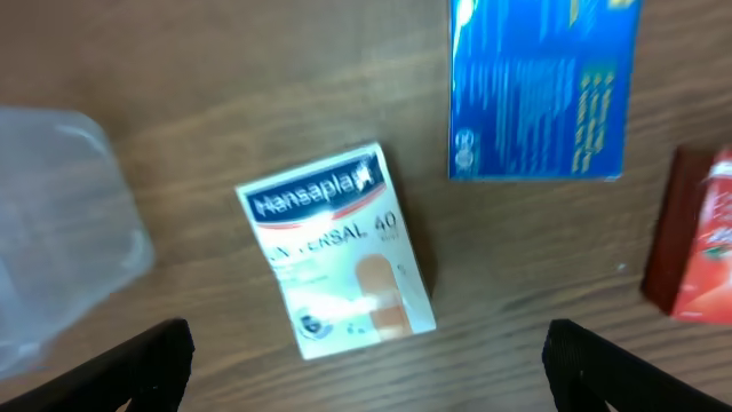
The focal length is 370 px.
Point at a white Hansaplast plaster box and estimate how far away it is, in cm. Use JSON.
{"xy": [337, 245], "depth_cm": 19.4}
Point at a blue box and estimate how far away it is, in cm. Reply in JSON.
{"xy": [538, 85], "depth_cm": 17.3}
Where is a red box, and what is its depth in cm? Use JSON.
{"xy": [698, 242], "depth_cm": 17.7}
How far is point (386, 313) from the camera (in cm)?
20.2
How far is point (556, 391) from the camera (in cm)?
8.9
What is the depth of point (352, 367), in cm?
25.7
